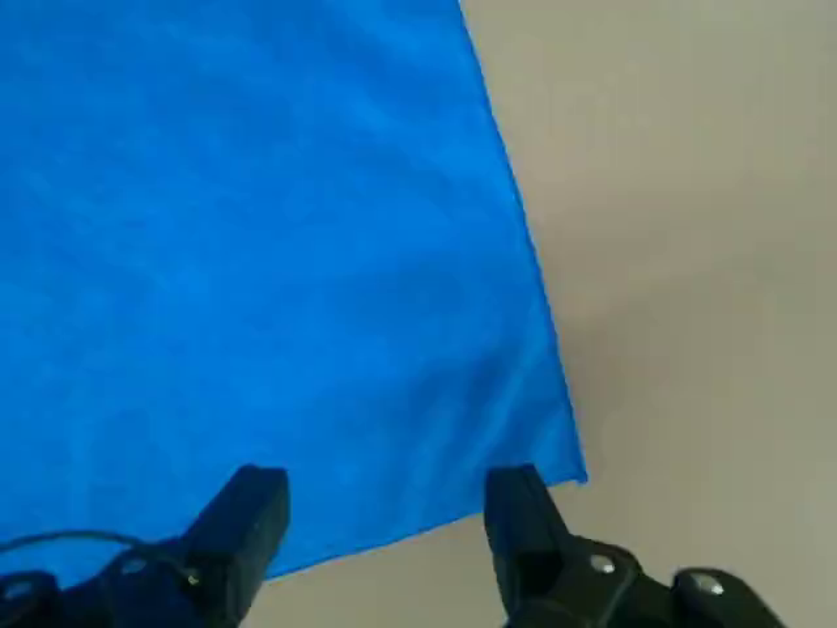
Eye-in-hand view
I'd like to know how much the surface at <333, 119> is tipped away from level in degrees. ~0°
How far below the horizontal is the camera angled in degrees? ~77°
